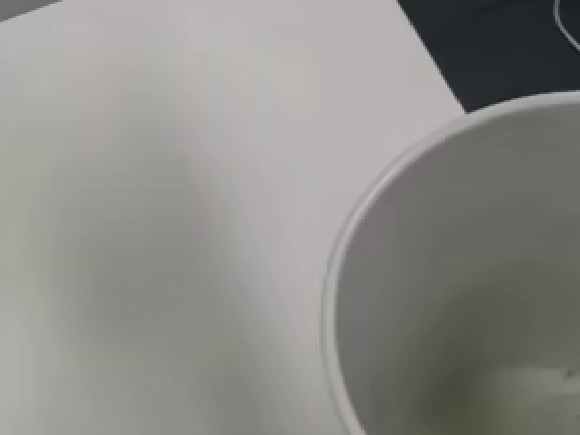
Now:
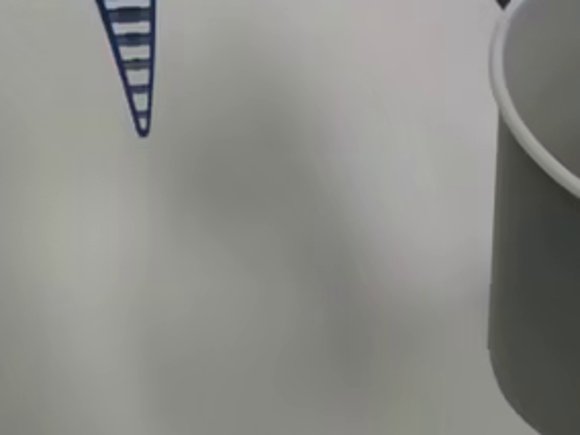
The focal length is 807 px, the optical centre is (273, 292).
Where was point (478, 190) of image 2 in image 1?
hidden
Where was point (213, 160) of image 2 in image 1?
[118, 267]
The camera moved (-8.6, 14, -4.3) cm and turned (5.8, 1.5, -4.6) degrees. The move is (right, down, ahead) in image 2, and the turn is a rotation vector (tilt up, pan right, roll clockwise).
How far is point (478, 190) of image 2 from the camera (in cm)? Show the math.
In image 1: hidden, so can't triangulate
Depth ≈ 60.7 cm
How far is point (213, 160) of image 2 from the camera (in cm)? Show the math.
In image 1: (118, 267)
Lens distortion: small
Corrected for the turn = (118, 267) rotated by (-5.8, -1.5, 4.6) degrees = (95, 335)
Shift in y = 335 - 160 = 175 px
Pixels from centre = 335 - 292 = 43 px
Depth = (focal length × move down - pixels from centre × move ahead) / shift = (807 × 14 - 43 × (-4.3)) / 175 = (11298 - (-184.9)) / 175 = 11482.9 / 175 = 65.6 cm
